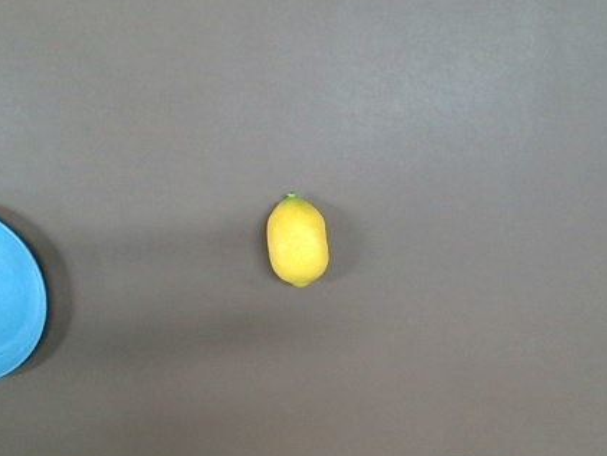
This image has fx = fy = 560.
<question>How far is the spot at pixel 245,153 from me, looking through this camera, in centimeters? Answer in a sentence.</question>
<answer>From the viewpoint of this photo, the spot at pixel 245,153 is 57.9cm away.</answer>
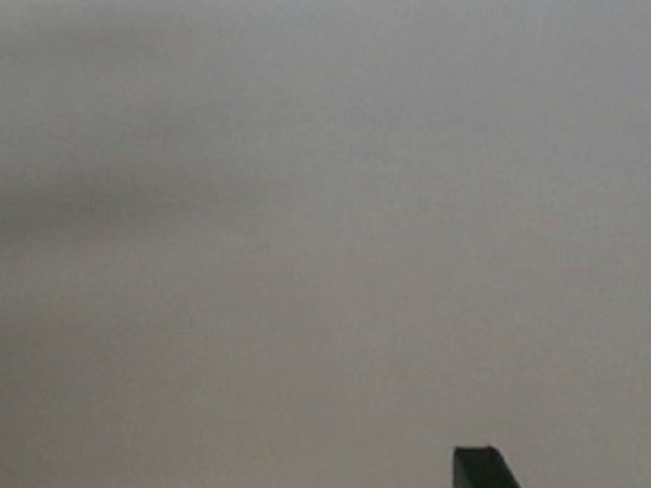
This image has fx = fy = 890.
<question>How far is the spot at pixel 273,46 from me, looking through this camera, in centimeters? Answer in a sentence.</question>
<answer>From the viewpoint of this photo, the spot at pixel 273,46 is 55.4cm away.</answer>
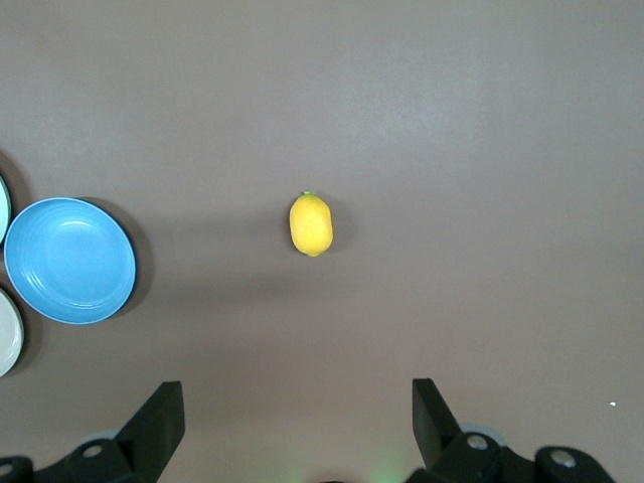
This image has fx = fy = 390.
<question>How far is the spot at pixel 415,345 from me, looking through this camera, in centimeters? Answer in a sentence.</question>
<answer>From the viewpoint of this photo, the spot at pixel 415,345 is 62.8cm away.</answer>
